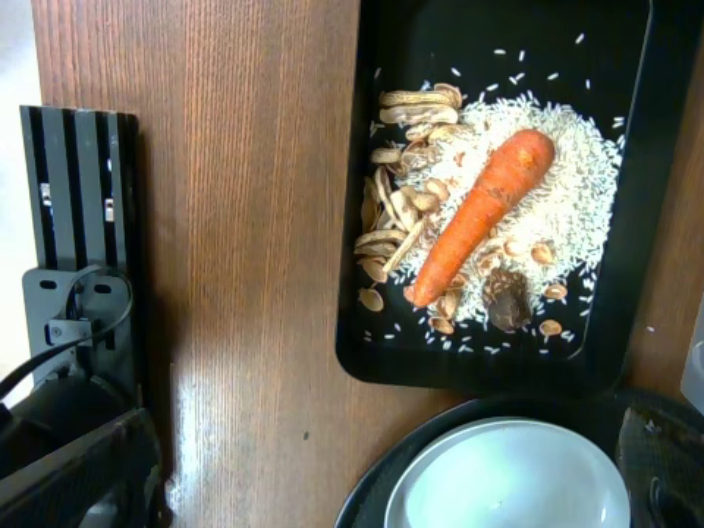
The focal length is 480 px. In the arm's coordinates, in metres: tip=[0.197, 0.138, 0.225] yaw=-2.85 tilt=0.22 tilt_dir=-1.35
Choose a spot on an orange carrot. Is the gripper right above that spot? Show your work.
Orange carrot: at (480, 213)
Where the gripper would land: (386, 234)
Offset right in the image: about 0.058 m
Offset up in the image: about 0.018 m
Image right, in the arm's axes = (cos(yaw), sin(yaw)) = (cos(-2.85), sin(-2.85)) = (-0.958, -0.287)
Image up, in the arm's axes = (-sin(yaw), cos(yaw)) = (0.287, -0.958)
Move = offset right * image right + offset up * image up = 0.058 * (-0.958, -0.287) + 0.018 * (0.287, -0.958) = (-0.050, -0.034) m
Target = tip + move = (0.197, 0.138) + (-0.050, -0.034) = (0.147, 0.104) m
Length of the move = sqrt((-0.050)^2 + (-0.034)^2) = 0.060 m
Lined up (within 0.02 m)? 0.060 >= 0.02, so no
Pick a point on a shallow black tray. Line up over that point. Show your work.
Shallow black tray: at (354, 279)
Where the gripper would land: (386, 234)
Offset right in the image: about -0.022 m
Offset up in the image: about -0.033 m
Image right, in the arm's axes = (cos(yaw), sin(yaw)) = (cos(-2.85), sin(-2.85)) = (-0.958, -0.287)
Image up, in the arm's axes = (-sin(yaw), cos(yaw)) = (0.287, -0.958)
Move = offset right * image right + offset up * image up = -0.022 * (-0.958, -0.287) + (-0.033) * (0.287, -0.958) = (0.012, 0.038) m
Target = tip + move = (0.197, 0.138) + (0.012, 0.038) = (0.209, 0.176) m
Length of the move = sqrt(0.012^2 + 0.038^2) = 0.040 m
Lined up before the move (within 0.02 m)? 0.040 >= 0.02, so no
